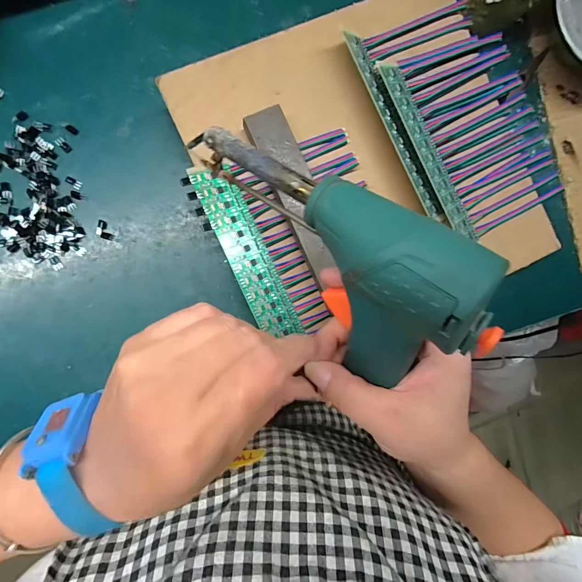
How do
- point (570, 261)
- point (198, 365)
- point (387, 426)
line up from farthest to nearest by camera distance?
point (570, 261)
point (387, 426)
point (198, 365)

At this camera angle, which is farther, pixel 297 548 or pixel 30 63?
pixel 30 63

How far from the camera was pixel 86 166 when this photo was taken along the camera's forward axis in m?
0.286

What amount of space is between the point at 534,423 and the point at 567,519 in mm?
376

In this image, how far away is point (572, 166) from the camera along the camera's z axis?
1.153 ft

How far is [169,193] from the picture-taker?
0.296 meters

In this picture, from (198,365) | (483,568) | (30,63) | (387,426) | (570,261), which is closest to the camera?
(198,365)

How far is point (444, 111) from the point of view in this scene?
28.8 cm

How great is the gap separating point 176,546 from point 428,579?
0.140m

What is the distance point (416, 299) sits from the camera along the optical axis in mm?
132

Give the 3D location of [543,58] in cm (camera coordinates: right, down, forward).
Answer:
(25.4, -23.3, 34.4)

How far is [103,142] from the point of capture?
0.289 m

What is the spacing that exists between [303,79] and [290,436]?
282mm

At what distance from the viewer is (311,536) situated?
19.2 cm

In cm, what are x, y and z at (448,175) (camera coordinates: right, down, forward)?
(13.2, -9.8, 28.8)

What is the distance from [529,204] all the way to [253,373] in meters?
0.297

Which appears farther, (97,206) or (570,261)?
(570,261)

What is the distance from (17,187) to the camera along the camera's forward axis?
0.912 feet

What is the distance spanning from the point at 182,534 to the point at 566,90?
507mm

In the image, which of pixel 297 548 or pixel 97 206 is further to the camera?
pixel 97 206

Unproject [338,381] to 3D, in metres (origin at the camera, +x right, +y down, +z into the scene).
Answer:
(0.026, 0.050, 0.188)

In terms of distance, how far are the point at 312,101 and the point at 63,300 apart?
26.2cm

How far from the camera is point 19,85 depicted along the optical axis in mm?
278
